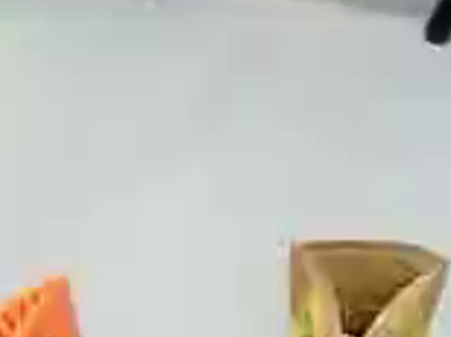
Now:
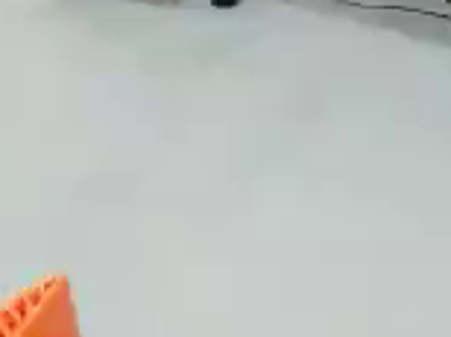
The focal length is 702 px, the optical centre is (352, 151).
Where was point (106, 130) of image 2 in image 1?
[49, 101]
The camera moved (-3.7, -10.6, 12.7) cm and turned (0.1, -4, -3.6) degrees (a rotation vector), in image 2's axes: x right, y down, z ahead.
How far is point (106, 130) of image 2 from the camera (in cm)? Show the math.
Match in image 1: (49, 101)
Lens distortion: small
Corrected for the turn = (49, 101) rotated by (-0.1, 4, 3.6) degrees = (109, 87)
Parallax in y = 87 − 130 = -43 px
Pixels from centre = 87 − 151 = -64 px
Depth = (focal length × move down − pixels from centre × move ahead) / parallax = (702 × (-10.6) − (-64) × 12.7) / (-43) = (-7441.2 − (-812.8)) / (-43) = -6628.4 / (-43) = 154.1 cm
